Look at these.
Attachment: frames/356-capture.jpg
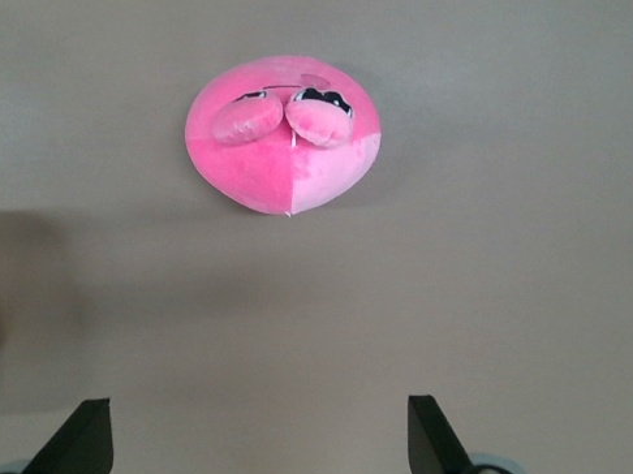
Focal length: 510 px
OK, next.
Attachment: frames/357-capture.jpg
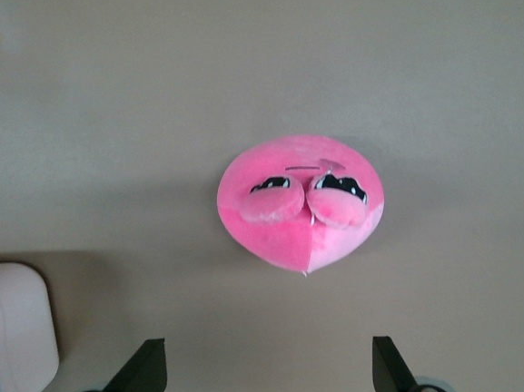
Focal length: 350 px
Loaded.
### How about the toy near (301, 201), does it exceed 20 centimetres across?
no

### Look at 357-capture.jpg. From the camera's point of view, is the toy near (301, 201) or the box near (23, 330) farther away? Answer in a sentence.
The box is farther.

